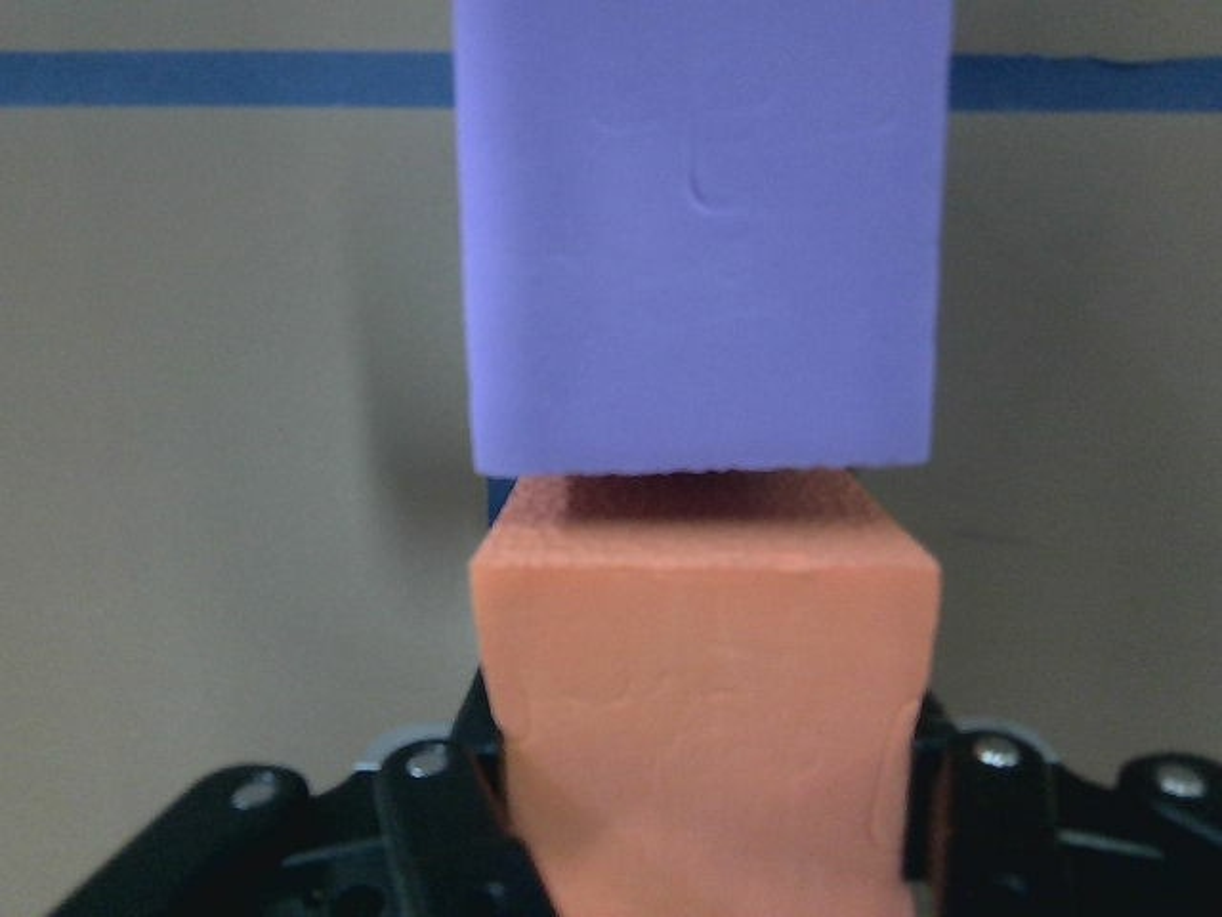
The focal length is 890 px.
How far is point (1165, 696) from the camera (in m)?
0.18
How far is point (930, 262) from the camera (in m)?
0.10
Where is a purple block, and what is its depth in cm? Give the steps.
Pixel: (701, 180)
Edges: (463, 237), (938, 237)
Span in pixels = 938 − 463 = 475 px
True span ≈ 5.4 cm
Depth = focal length × true span / span in pixels = 890 × 5.4 / 475 = 10.1 cm
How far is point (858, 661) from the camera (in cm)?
11.2
